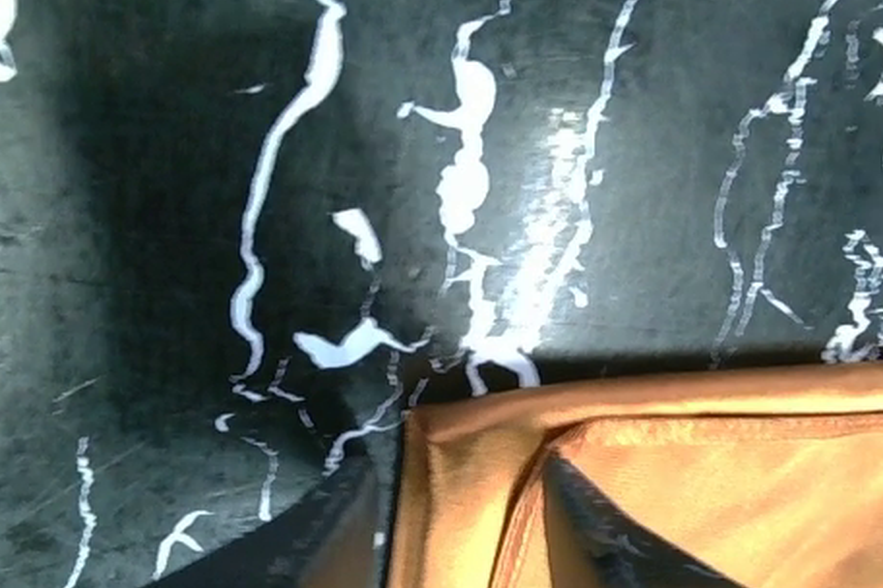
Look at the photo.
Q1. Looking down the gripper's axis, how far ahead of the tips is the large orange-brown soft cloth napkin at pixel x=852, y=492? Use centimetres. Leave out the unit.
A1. 3.3

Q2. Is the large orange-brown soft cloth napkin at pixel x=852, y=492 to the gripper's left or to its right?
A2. right

